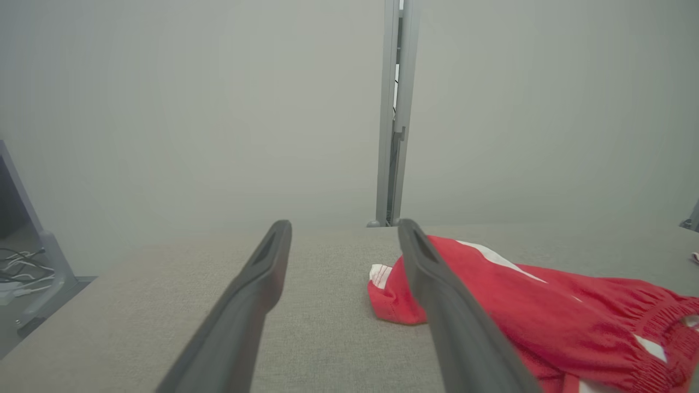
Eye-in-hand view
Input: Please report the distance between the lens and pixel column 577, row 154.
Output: 0.697 m, roughly.
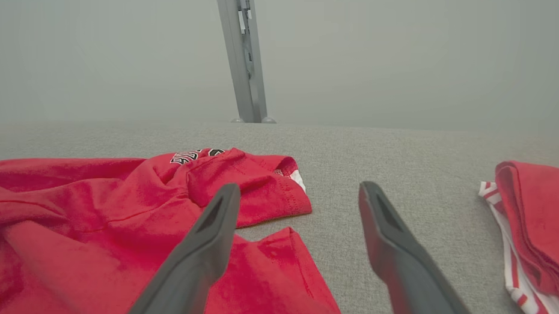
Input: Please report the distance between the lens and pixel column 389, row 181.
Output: 0.277 m, roughly.
